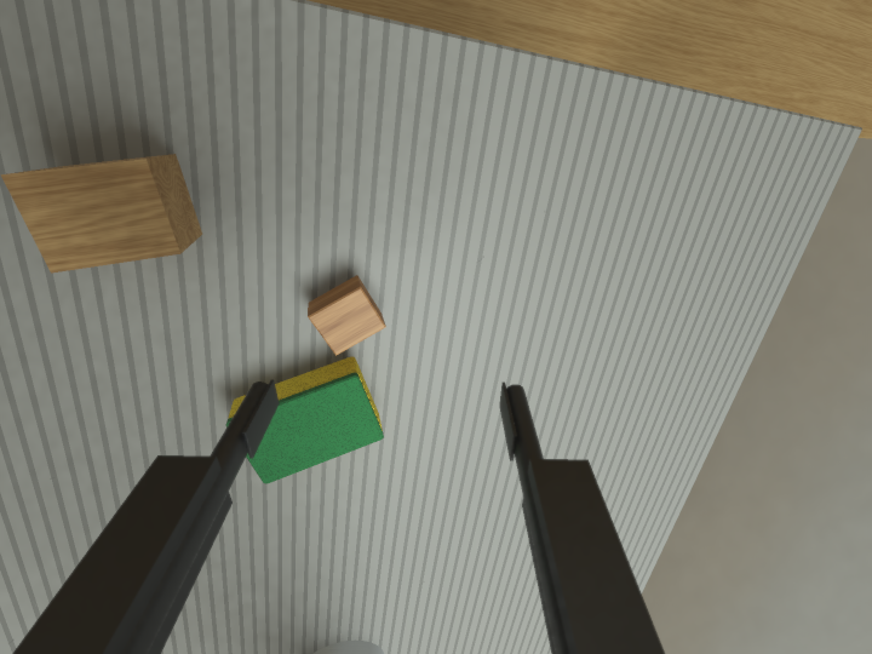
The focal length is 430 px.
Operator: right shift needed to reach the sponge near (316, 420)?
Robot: no
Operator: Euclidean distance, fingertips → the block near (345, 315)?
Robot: 9.4 cm
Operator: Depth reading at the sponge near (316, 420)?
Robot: 27.6 cm
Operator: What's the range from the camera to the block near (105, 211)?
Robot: 18.9 cm
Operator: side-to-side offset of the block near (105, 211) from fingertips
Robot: left: 12.6 cm
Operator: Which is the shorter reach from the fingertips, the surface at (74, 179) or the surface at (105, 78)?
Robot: the surface at (74, 179)
